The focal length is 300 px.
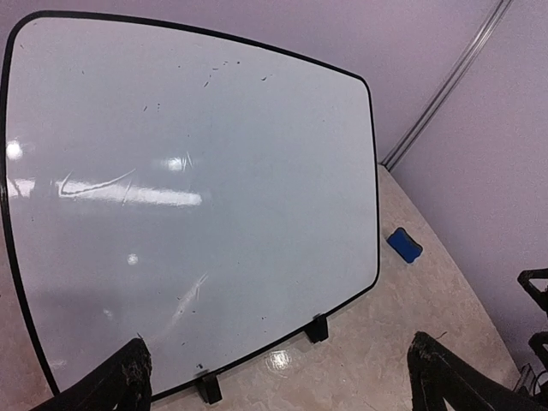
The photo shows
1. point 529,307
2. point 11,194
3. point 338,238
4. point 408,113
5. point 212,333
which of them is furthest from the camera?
point 408,113

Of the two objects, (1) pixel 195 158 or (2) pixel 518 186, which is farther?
(2) pixel 518 186

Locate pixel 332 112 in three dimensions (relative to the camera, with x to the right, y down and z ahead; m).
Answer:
(0.067, -0.108, 0.335)

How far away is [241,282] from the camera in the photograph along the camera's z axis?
256mm

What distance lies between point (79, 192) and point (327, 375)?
31.1 cm

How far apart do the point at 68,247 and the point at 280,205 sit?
0.612 ft

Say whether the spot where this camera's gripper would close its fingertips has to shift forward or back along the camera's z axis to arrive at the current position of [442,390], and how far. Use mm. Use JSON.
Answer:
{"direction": "back", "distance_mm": 25}

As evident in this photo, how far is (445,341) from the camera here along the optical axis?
43.6cm

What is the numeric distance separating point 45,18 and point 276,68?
210 millimetres

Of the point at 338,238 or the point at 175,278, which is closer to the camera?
the point at 175,278

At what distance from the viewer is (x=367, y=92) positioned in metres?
0.390

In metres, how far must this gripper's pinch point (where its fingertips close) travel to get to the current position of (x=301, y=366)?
0.248

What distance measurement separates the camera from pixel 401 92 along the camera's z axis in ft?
2.352

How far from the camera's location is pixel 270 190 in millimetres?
275

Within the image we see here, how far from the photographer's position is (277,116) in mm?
278

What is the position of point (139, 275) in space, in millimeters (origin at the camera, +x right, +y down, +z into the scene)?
(-95, 49, 195)

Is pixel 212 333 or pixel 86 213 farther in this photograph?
pixel 212 333

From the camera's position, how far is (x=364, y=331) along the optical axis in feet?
1.245

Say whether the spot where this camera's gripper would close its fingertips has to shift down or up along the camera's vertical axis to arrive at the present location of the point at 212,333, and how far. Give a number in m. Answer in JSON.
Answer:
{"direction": "down", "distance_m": 0.056}

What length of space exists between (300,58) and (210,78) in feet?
0.388

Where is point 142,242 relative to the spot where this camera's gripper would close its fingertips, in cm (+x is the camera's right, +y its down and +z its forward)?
(-9.4, -2.5, 10.3)

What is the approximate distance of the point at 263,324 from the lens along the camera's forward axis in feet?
0.895

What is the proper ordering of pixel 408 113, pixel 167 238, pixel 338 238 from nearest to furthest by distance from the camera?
pixel 167 238 → pixel 338 238 → pixel 408 113

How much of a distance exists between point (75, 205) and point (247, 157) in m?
0.144

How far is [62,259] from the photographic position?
0.518ft

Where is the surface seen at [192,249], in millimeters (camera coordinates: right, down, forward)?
(-63, 33, 224)

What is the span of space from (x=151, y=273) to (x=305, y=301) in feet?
0.567
